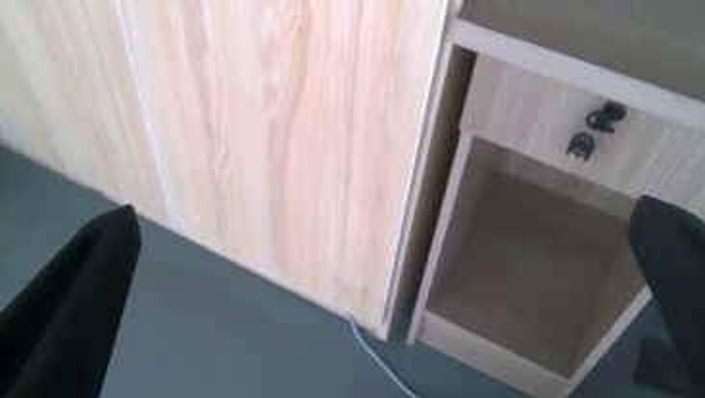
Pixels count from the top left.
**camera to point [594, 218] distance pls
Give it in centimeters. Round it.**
Approximately 126cm.

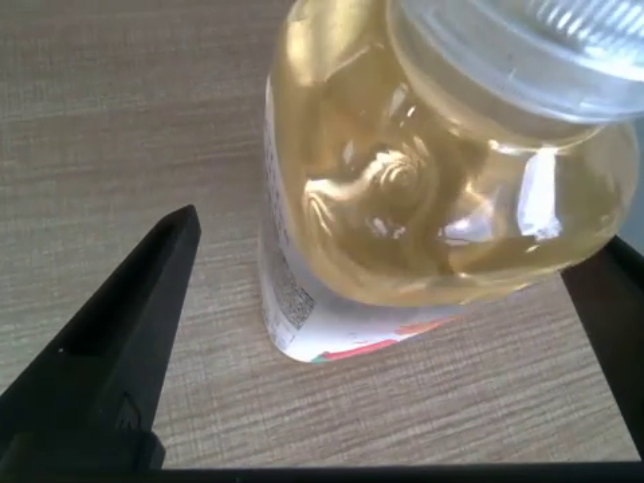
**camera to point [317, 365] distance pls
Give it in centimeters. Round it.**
Approximately 19cm.

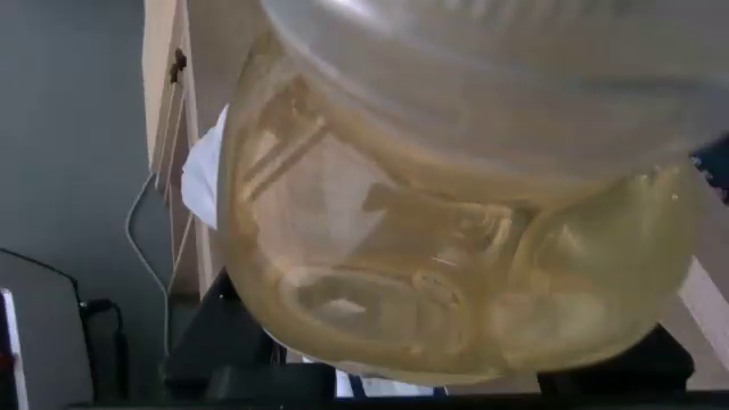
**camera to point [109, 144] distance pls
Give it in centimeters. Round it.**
Approximately 109cm.

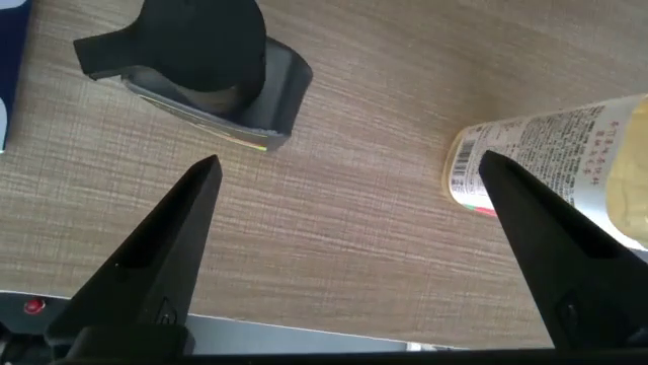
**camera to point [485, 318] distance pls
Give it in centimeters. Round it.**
Approximately 26cm.

